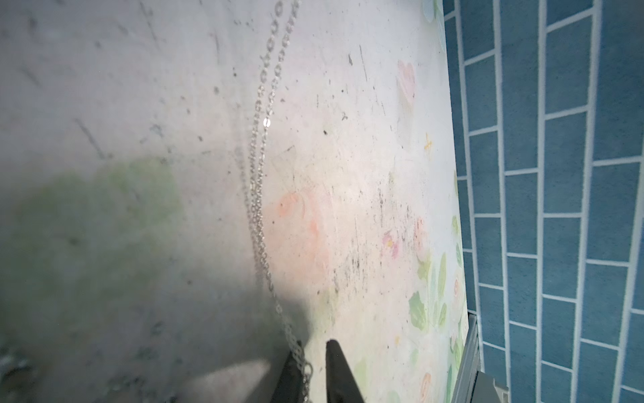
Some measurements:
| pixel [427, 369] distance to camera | 0.23 m |
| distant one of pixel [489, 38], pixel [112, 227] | Pixel [489, 38] |
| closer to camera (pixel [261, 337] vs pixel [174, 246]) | Pixel [174, 246] |
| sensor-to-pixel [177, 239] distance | 0.06 m |
